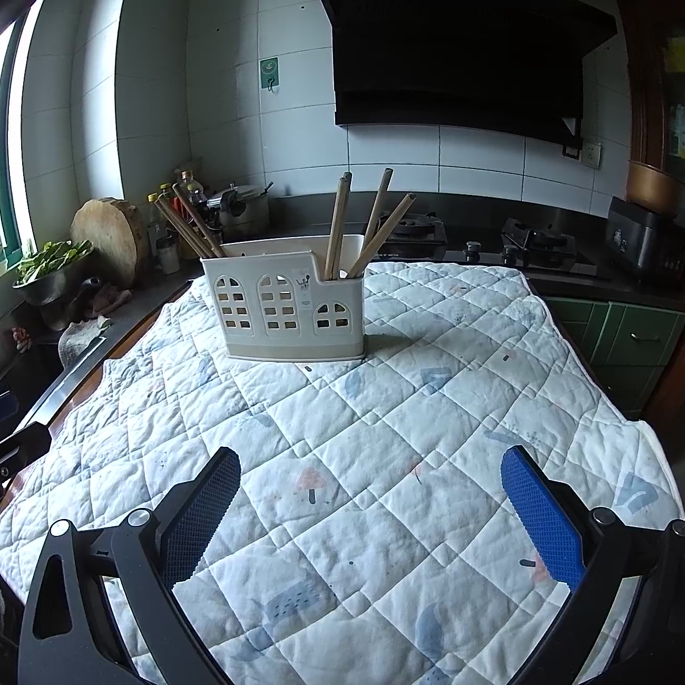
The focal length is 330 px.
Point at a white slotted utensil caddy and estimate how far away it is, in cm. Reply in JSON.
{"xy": [277, 312], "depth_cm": 37.0}
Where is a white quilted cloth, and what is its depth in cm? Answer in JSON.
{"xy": [370, 553], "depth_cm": 21.0}
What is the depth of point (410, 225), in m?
0.886
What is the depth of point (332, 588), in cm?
18.7
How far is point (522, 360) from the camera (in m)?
0.394
